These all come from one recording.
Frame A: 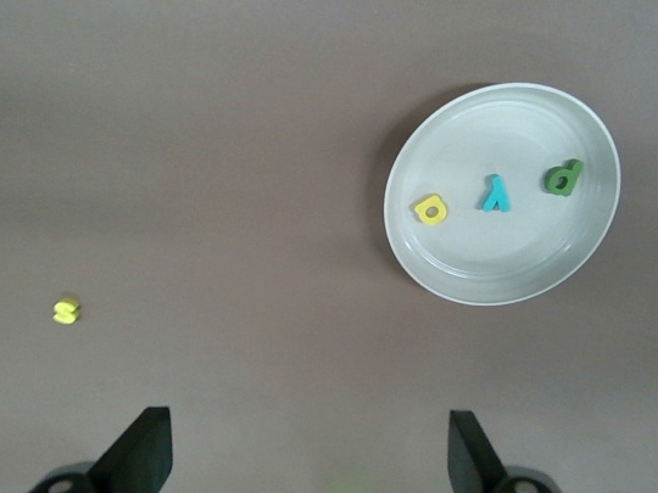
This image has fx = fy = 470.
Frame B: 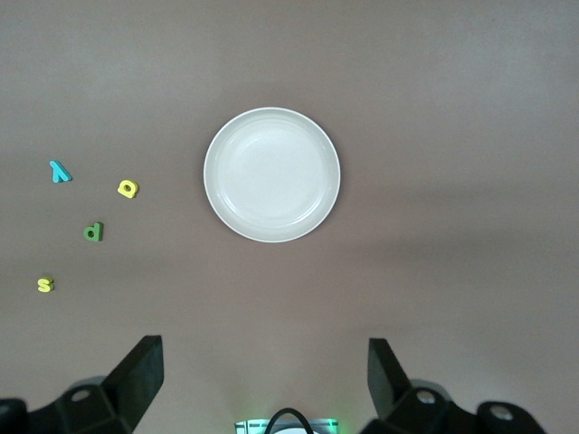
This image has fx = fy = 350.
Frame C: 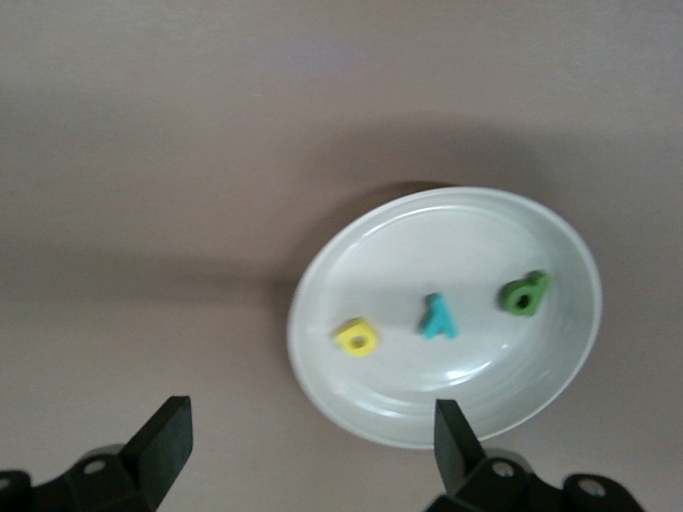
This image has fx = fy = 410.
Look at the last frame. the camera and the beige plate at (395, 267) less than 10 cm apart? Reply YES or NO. NO
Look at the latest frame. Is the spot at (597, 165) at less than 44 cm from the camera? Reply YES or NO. YES
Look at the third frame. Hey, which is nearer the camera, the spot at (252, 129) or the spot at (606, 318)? Out of the spot at (252, 129) and the spot at (606, 318), closest to the camera is the spot at (252, 129).
